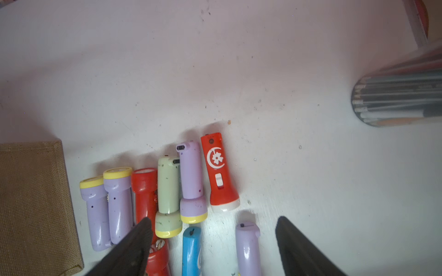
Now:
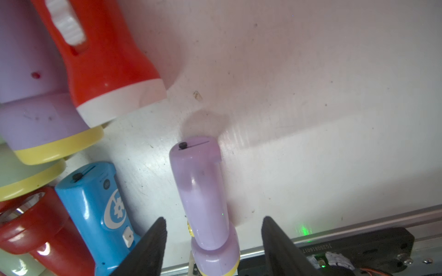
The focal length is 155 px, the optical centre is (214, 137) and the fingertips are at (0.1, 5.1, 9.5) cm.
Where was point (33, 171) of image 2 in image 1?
[177, 227]
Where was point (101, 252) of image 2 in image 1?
out of view
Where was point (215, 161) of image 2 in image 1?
[258, 235]
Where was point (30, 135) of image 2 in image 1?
[193, 212]
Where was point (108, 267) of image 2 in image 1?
out of view
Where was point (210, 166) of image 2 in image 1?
[255, 237]
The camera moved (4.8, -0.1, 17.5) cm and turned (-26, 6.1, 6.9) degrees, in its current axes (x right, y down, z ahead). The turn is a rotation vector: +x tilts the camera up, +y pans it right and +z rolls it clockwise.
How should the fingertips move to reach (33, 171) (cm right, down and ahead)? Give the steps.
Match in image 1: (177, 227)
Lens distortion: small
Corrected for the turn = (177, 227) rotated by (26, -6.1, -6.9) degrees = (171, 154)
Disparity in x = 171 - 33 = 138 px
Pixels from centre = 171 - 214 = -43 px
Depth = (focal length × move right - pixels from centre × move ahead) / disparity = (155 × 4.8 - (-43) × 17.5) / 138 = (744 - (-752.5)) / 138 = 1496.5 / 138 = 10.8 cm
Right of the camera ≈ -12.6 cm
Down from the camera ≈ 2.2 cm
From the fingertips = (right, down, depth) - fingertips = (-12.6, 2.2, 10.8) - (0.1, 5.1, 9.5) = (-12.7, -2.9, 1.3) cm
Is that point where the fingertips would close? no
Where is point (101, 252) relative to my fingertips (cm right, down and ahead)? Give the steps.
Match in image 1: out of view, so can't triangulate
Depth ≈ 13.5 cm
Right of the camera ≈ -9.8 cm
Down from the camera ≈ 9.4 cm
From the fingertips = (right, down, depth) - fingertips = (-9.8, 9.4, 13.5) - (0.1, 5.1, 9.5) = (-9.9, 4.3, 4.0) cm
Is that point where the fingertips would close? no
